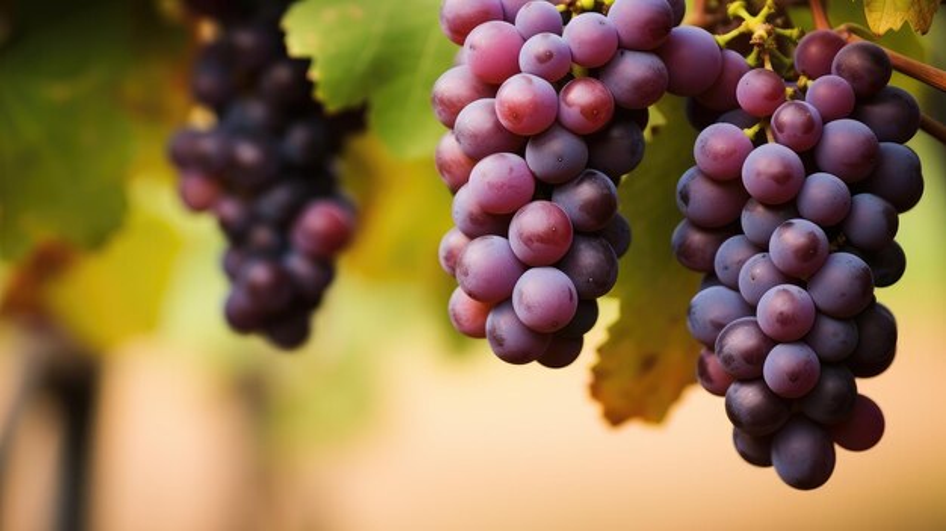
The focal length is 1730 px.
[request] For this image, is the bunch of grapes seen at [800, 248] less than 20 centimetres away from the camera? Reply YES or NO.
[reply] NO
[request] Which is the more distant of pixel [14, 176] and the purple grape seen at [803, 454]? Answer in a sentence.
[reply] Depth comparison of pixel [14, 176] and the purple grape seen at [803, 454]: the farther is pixel [14, 176].
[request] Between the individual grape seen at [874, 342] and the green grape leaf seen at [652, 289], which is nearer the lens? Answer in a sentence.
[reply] Between the individual grape seen at [874, 342] and the green grape leaf seen at [652, 289], the nearer to the camera turns out to be the individual grape.
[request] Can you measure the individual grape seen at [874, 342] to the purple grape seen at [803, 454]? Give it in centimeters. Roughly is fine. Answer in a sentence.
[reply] The distance from the individual grape seen at [874, 342] to the purple grape seen at [803, 454] is 4 centimetres.
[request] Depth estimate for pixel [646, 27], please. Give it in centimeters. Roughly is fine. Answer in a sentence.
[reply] Along the camera's viewing axis, pixel [646, 27] is 49 centimetres out.
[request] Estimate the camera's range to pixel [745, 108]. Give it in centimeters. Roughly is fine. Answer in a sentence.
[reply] From where the picture was taken, pixel [745, 108] is about 50 centimetres away.
